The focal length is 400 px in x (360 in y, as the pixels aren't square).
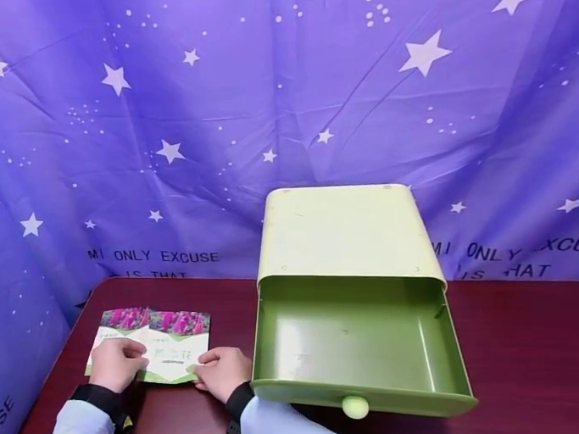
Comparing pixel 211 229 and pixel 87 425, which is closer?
pixel 87 425

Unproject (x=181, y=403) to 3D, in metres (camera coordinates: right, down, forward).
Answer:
(-0.151, 0.299, 0.535)

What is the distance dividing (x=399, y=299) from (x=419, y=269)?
7.4 cm

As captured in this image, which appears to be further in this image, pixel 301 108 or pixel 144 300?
pixel 144 300

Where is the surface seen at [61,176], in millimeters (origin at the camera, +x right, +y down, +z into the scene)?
(-385, -82, 626)

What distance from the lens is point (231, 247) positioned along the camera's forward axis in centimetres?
71.2

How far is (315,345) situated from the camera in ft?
1.51

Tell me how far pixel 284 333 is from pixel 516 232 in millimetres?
420

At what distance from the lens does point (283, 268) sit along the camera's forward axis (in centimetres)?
46.8

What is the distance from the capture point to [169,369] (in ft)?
1.85

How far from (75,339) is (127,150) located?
1.230ft

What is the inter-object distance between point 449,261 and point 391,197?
9.40 inches

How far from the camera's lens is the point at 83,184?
64.8cm

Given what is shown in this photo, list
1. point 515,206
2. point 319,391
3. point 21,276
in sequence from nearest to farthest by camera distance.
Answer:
point 319,391
point 21,276
point 515,206

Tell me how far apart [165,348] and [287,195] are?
1.075 ft

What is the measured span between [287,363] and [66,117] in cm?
51.4

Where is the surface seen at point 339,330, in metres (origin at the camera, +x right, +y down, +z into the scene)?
(0.056, 0.147, 0.477)

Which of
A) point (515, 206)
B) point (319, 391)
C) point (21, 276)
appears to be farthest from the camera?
point (515, 206)

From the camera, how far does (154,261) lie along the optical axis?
0.75m

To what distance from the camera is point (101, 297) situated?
2.370 ft

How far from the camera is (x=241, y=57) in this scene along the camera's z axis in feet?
1.70

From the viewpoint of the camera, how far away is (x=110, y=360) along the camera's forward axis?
18.89 inches

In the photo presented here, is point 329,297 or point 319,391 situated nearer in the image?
point 319,391
